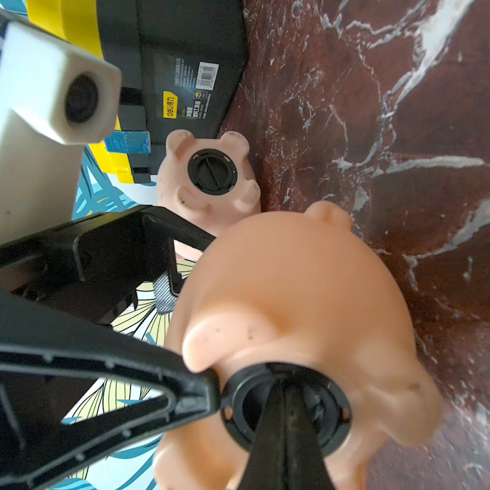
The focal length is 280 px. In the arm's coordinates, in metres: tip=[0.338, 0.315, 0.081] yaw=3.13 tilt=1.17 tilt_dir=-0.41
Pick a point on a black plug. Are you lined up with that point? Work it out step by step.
Black plug: pixel (237, 408)
Where the gripper would land if it went straight down: (284, 398)
Gap right in the picture ≈ 0.002 m
Gap up in the picture ≈ 0.003 m
Picture right, in the arm's axes = (cos(yaw), sin(yaw)) = (cos(3.13), sin(3.13)) = (-1.000, 0.012)
Picture up, in the arm's axes = (-sin(yaw), cos(yaw)) = (-0.012, -1.000)
Move = gap right · picture right + gap up · picture up = 0.002 · (-1.000, 0.012) + 0.003 · (-0.012, -1.000) = (-0.002, -0.003) m
Goal = tip + move = (0.338, 0.315) + (-0.002, -0.003) = (0.336, 0.312) m
Length of the move = √((-0.002)² + (-0.003)²) = 0.004 m
Lined up (within 0.02 m)? 0.004 < 0.02, so yes
